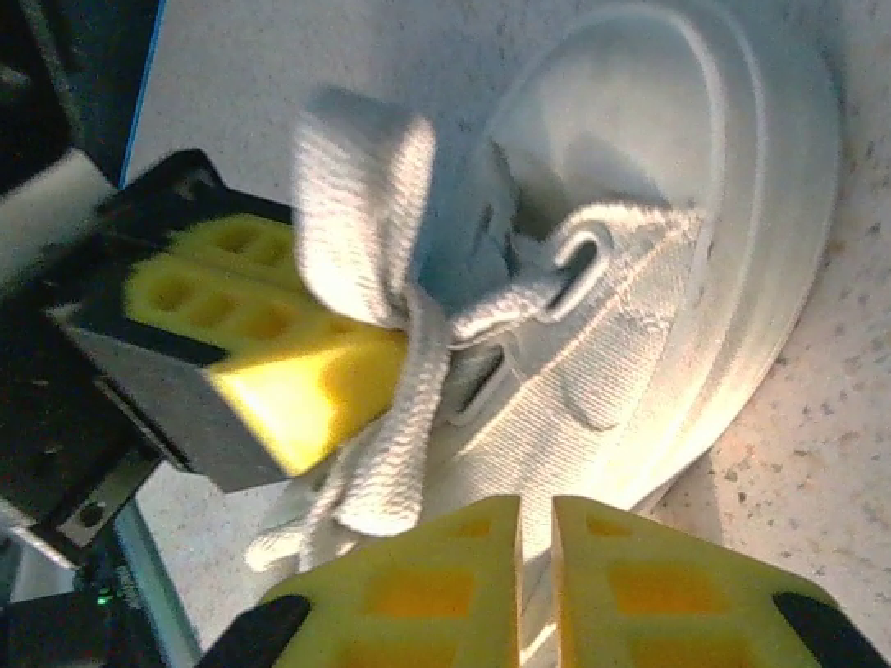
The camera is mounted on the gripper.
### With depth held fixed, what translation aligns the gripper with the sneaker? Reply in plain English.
The lateral and vertical move bringing the gripper in line with the sneaker is 13mm right and 15mm up.

